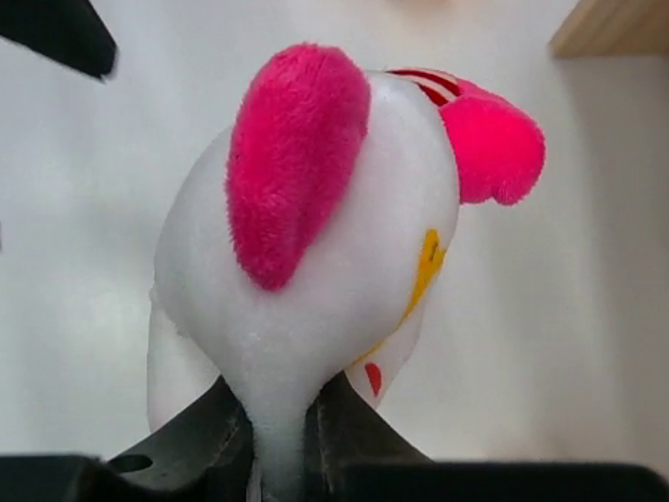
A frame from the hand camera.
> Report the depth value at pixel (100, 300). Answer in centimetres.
The depth is 39.9 centimetres.
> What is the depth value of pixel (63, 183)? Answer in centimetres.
Pixel (63, 183) sits about 41.4 centimetres away.
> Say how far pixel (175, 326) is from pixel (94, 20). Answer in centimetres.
roughly 12.0 centimetres
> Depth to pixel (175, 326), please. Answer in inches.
Pixel (175, 326) sits about 4.7 inches away.
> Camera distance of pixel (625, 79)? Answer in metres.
Estimated at 0.443 metres.
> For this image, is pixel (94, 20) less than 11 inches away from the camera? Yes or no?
yes
